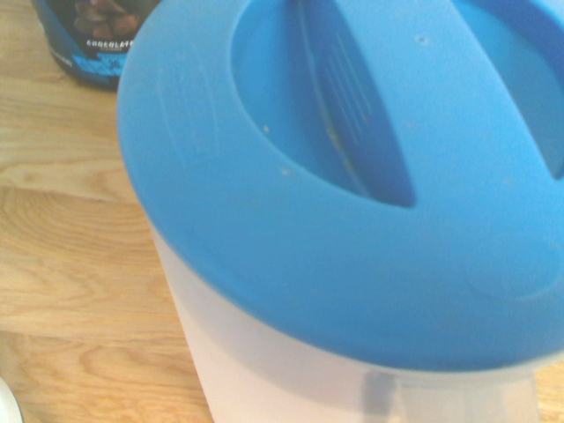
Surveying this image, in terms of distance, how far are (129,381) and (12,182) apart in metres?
0.17

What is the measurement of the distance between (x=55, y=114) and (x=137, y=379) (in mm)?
214

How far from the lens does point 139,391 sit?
1.021 ft

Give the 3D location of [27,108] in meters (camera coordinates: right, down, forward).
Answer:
(-0.194, -0.074, 0.409)

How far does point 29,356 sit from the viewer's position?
0.32 m

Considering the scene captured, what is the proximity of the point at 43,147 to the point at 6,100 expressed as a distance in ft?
0.18

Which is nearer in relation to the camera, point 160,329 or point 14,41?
point 160,329

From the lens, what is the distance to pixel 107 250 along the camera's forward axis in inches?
13.96

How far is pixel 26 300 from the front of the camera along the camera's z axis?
33.3cm

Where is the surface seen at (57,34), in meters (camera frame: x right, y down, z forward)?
(-0.163, -0.124, 0.390)

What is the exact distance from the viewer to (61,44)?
39.6cm

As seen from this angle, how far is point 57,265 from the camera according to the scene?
1.138 feet

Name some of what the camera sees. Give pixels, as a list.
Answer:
- pitcher (353, 176)

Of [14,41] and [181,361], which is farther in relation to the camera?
[14,41]

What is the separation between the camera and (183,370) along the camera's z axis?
1.046 ft

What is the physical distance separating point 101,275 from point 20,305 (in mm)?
50

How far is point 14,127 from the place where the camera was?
1.311 ft
